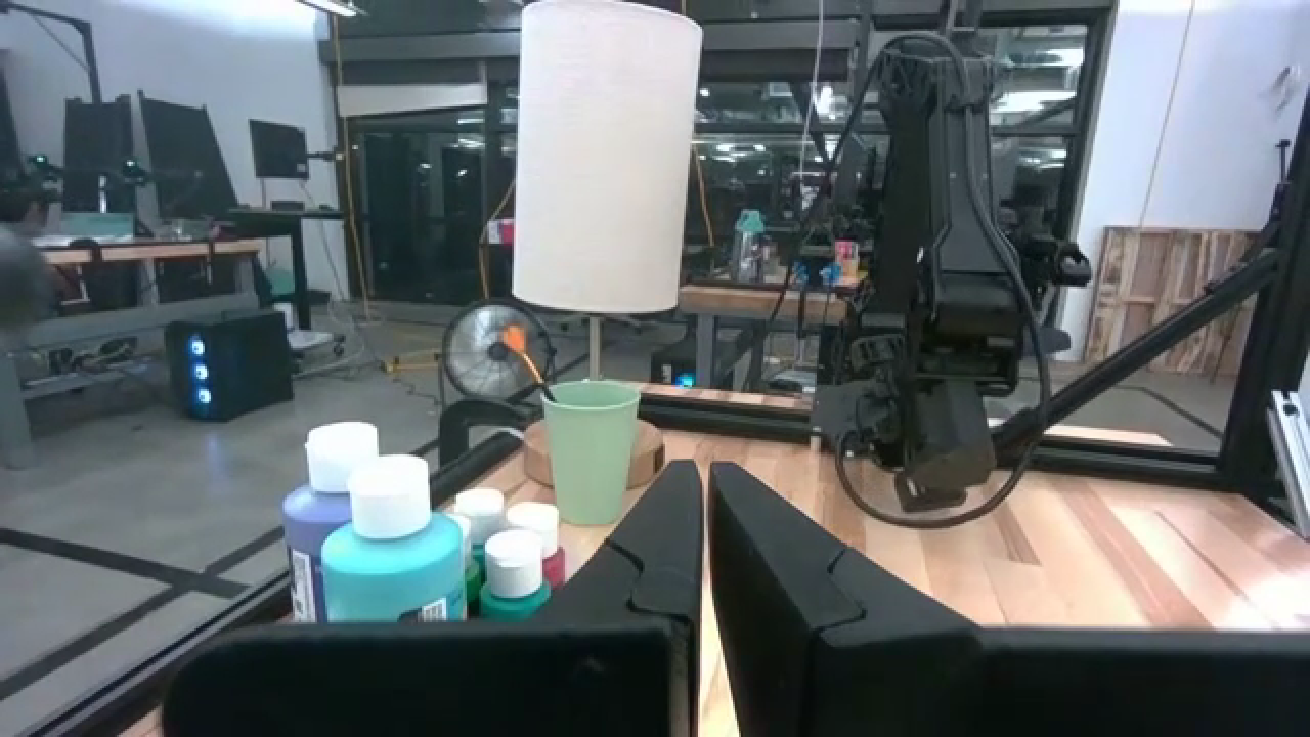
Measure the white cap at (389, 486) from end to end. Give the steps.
Physical span ≈ 2.9 cm
Edge pixels: (387, 457), (393, 537)
Span in the image = sqrt((393 - 387)^2 + (537 - 457)^2) = 80 px
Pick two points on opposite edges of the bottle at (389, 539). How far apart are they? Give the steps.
Physical span ≈ 4.7 cm
Edge pixels: (328, 539), (459, 539)
Span in the image = 459 - 328 = 131 px
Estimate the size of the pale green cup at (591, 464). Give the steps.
Physical span ≈ 12.0 cm
Edge pixels: (591, 381), (591, 525)
Span in the image = 525 - 381 = 144 px
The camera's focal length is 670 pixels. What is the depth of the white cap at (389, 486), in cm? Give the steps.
Distance from the camera = focal length * physical span / span in the image = 670 * 2.9 / 80 = 24.3 cm
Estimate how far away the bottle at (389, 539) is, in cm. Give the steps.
Distance from the camera = focal length * physical span / span in the image = 670 * 4.7 / 131 = 24.0 cm
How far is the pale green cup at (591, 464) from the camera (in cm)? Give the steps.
Distance from the camera = focal length * physical span / span in the image = 670 * 12.0 / 144 = 55.8 cm
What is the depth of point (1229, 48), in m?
3.405
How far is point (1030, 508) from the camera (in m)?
0.594
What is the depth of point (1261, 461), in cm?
62.1
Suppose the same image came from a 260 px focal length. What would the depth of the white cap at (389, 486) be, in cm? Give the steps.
Distance from the camera = focal length * physical span / span in the image = 260 * 2.9 / 80 = 9.4 cm
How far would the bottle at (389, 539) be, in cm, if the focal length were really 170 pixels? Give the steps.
Distance from the camera = focal length * physical span / span in the image = 170 * 4.7 / 131 = 6.1 cm
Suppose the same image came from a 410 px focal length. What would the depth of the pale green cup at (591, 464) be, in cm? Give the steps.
Distance from the camera = focal length * physical span / span in the image = 410 * 12.0 / 144 = 34.2 cm
